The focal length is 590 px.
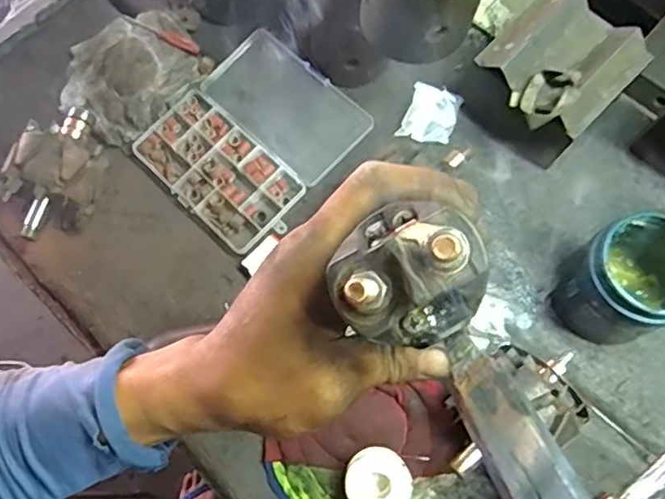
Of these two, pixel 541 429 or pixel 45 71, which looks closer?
pixel 541 429

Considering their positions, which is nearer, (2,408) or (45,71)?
(2,408)

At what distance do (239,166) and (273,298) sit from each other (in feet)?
1.287

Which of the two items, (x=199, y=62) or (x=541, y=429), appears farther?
(x=199, y=62)

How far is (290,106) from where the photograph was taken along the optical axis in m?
0.646

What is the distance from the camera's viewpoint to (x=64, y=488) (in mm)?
298

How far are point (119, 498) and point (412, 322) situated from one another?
1.258m

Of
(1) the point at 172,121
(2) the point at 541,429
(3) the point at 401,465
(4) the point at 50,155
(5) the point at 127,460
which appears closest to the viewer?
(2) the point at 541,429

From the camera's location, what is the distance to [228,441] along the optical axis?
528 millimetres

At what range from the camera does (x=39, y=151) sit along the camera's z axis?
53.7 centimetres

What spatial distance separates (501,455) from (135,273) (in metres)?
0.504

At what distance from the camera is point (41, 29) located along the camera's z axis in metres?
0.661

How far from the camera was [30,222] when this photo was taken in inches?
21.56

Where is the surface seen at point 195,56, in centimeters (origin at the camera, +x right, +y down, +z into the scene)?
(-15.5, -21.7, 66.6)

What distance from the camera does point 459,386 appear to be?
199 mm

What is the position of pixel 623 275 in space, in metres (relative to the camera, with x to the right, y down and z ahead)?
(0.269, 0.025, 0.576)

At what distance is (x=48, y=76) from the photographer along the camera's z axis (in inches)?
25.35

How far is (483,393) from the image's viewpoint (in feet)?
0.635

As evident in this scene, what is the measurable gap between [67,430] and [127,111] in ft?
1.434

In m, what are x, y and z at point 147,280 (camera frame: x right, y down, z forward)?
(-0.198, 0.033, 0.622)

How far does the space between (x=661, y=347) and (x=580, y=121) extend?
222 millimetres

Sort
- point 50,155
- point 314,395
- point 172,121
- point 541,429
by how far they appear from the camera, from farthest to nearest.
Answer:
point 172,121 → point 50,155 → point 314,395 → point 541,429

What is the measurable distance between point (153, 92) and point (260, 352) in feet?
1.568
